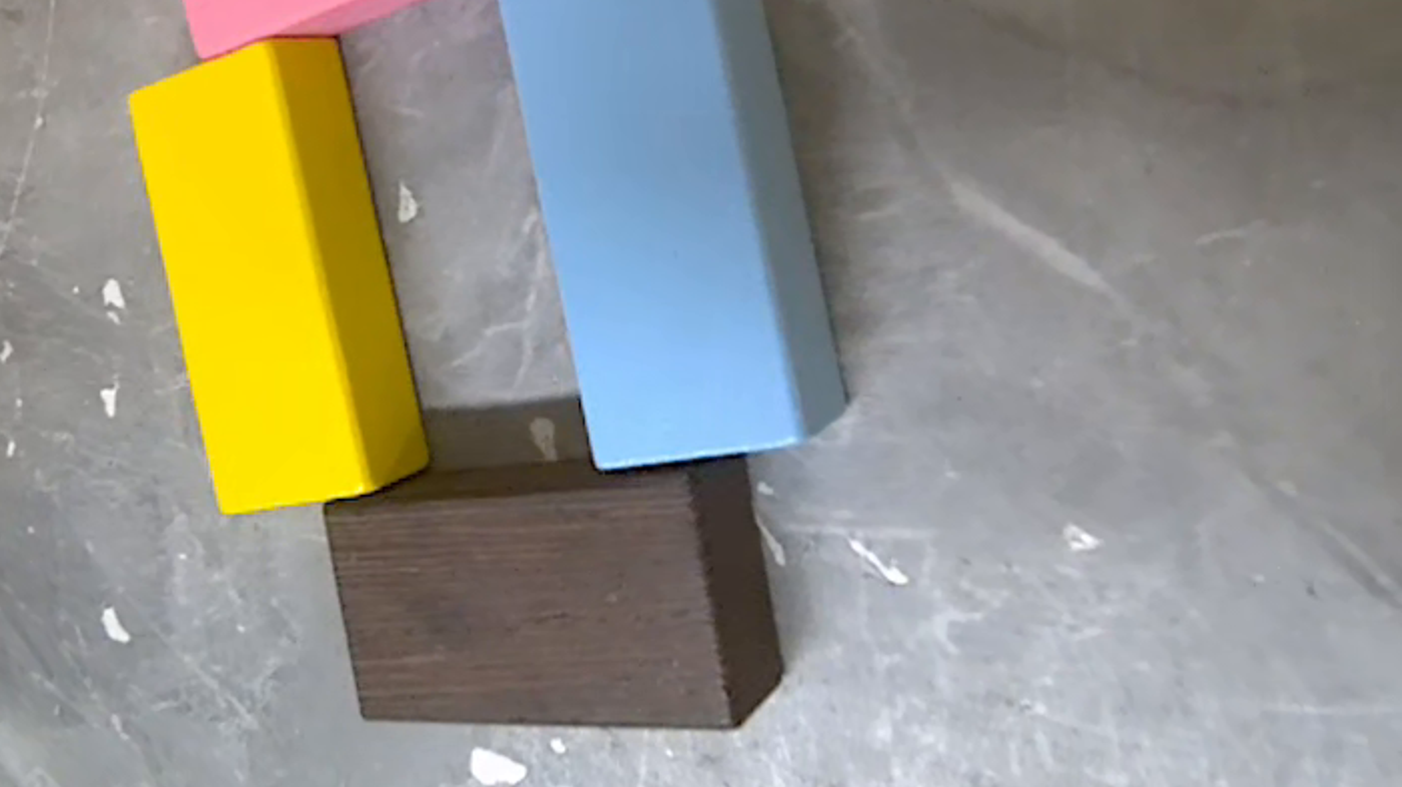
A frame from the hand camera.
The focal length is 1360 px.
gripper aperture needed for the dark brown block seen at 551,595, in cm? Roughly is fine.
3
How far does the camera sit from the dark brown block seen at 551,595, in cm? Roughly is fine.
17
